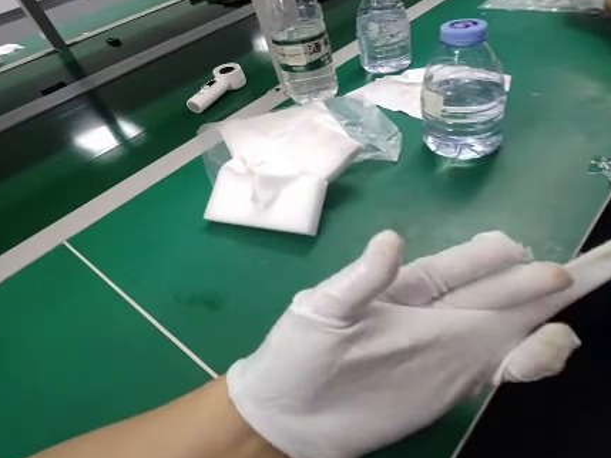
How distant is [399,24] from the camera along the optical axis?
0.529 meters

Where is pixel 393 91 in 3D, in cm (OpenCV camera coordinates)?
(11.2, -22.2, 54.7)

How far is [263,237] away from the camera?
1.348 feet

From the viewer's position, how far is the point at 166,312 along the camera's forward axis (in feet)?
1.216

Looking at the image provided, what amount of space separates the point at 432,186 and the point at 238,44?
0.801 m

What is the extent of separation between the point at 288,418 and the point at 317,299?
6.3cm

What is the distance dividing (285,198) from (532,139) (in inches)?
9.96

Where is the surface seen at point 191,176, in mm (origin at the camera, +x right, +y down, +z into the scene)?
(-122, -72, 480)

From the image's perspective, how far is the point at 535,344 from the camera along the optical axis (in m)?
0.244

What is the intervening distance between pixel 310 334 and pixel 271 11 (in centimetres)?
43.6

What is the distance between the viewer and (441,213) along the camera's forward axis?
41.2 cm

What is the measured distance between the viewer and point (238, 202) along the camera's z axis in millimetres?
398

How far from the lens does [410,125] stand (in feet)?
1.600

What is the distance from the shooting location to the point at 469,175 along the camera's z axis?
438 millimetres

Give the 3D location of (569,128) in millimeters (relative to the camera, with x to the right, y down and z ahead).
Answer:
(246, -129, 460)

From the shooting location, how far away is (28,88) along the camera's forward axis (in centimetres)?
92.2
